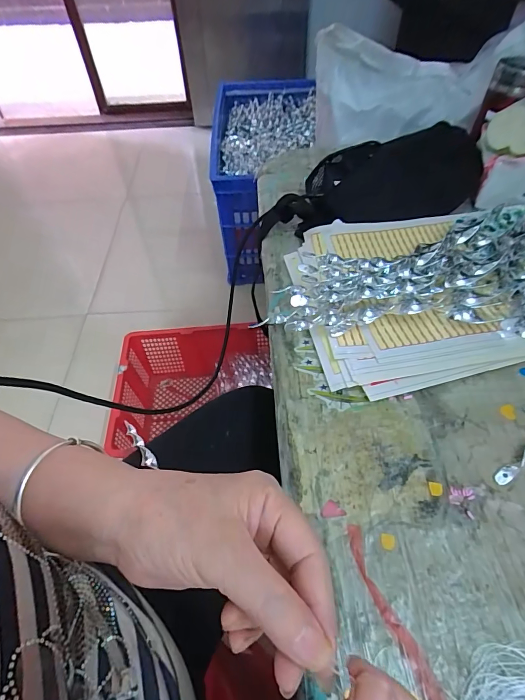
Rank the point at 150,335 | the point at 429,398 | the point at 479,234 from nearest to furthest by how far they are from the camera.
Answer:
the point at 429,398
the point at 479,234
the point at 150,335

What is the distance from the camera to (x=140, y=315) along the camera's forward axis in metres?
1.352

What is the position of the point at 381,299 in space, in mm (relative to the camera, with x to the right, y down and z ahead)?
(126, -54, 402)

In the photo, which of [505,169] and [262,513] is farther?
[505,169]

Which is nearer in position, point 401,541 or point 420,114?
point 401,541

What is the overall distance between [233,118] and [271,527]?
69.11 inches

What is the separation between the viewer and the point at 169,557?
0.169 m

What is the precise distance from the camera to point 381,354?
0.393 meters

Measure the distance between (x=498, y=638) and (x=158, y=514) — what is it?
252mm

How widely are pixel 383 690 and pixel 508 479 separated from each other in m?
0.250

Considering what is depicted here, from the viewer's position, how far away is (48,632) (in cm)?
16.5

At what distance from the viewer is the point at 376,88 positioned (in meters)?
0.718

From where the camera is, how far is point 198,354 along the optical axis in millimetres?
1104

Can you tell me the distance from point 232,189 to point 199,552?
44.45 inches

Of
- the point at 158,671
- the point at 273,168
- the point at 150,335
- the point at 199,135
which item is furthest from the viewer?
the point at 199,135

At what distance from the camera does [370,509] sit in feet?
1.023

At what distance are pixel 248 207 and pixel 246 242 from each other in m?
0.139

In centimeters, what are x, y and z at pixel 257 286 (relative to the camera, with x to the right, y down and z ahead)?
(-1.7, -23.5, 141.3)

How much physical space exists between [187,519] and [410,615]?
0.658 ft

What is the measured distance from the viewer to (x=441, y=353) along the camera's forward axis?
39.4cm

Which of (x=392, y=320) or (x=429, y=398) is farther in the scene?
(x=392, y=320)

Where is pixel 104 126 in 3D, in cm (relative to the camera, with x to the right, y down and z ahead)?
(-98.1, -138.5, 236.5)

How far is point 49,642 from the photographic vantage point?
0.163 m
